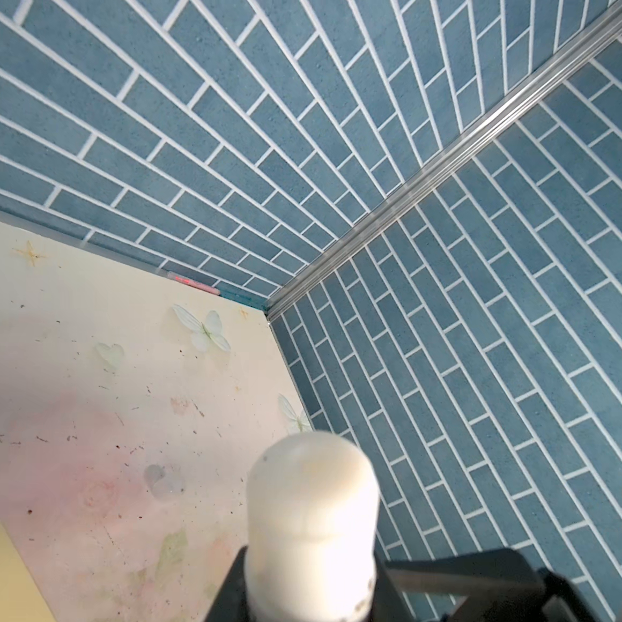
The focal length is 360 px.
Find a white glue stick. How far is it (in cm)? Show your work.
Location: (312, 486)
Edge pixels: (248, 536), (374, 539)
Span in pixels = √((374 − 248)² + (539 − 536)²) = 126 px
Real span ≈ 2.1 cm
Depth = focal length × real span ÷ span in pixels = 360 × 2.1 ÷ 126 = 6.0 cm
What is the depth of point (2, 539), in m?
0.27
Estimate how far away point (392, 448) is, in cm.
69.8
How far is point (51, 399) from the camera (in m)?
0.35
